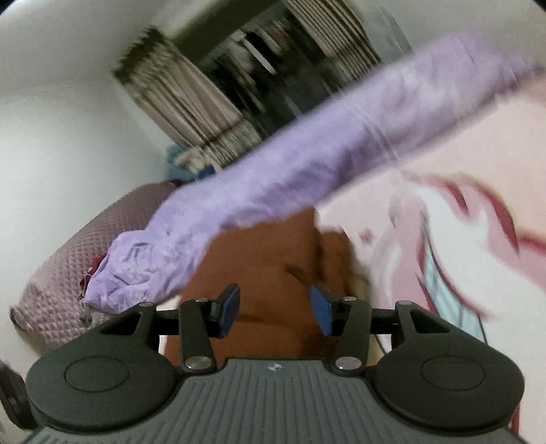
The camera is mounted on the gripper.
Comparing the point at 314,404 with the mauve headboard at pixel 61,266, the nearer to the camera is the point at 314,404.
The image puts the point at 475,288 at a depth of 0.18 meters.
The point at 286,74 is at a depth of 2.87 meters.
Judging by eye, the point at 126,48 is 1.96 meters from the camera.
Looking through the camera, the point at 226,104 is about 2.23 meters away.
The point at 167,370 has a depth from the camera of 0.05 meters.
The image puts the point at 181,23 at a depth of 1.89 meters.
